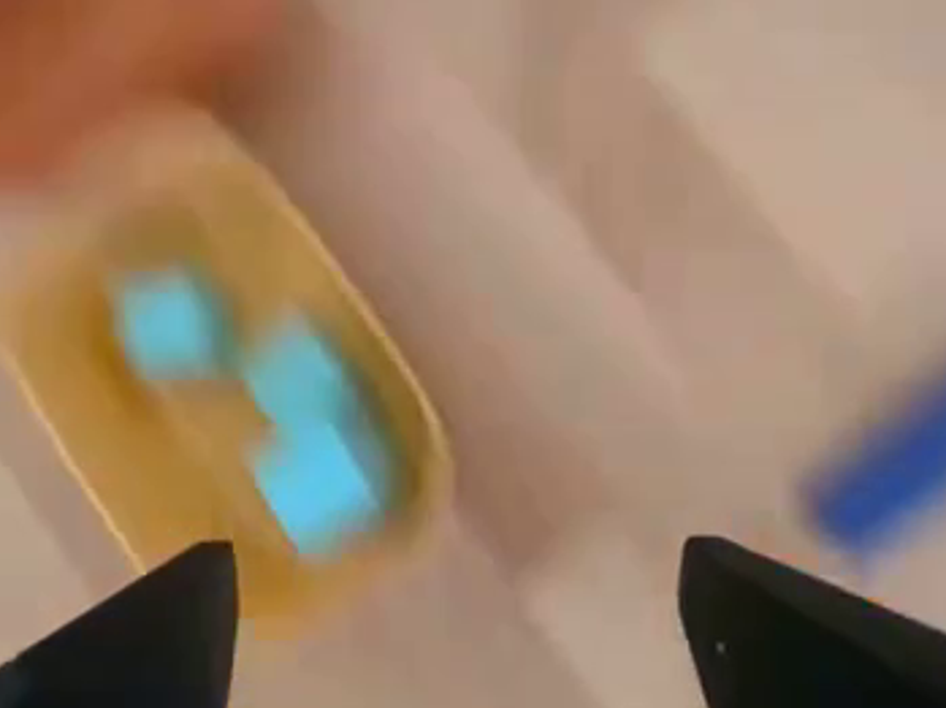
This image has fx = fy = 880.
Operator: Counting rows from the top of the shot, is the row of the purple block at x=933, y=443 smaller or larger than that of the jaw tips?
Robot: smaller
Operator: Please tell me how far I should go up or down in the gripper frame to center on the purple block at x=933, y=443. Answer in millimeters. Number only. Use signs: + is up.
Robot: -28
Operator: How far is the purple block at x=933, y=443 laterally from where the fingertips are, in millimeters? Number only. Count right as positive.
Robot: 132
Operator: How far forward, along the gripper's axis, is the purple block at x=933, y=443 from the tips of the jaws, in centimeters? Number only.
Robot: 11.2
